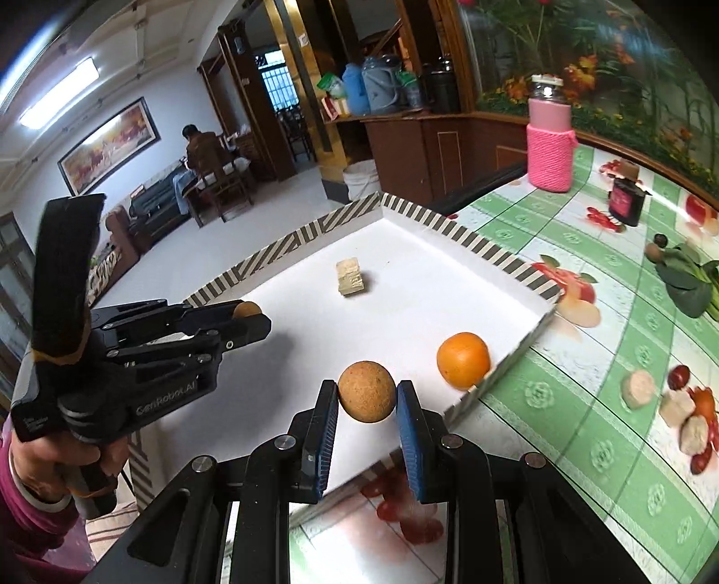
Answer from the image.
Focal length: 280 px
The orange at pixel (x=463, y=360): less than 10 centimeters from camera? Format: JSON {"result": false}
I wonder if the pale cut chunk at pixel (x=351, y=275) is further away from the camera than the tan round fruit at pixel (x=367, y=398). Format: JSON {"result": true}
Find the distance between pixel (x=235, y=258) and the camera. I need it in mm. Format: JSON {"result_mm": 2040}
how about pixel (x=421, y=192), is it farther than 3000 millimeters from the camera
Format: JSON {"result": false}
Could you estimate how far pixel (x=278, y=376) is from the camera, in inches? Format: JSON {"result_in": 8.1}
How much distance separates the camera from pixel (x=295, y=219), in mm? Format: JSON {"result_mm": 2222}
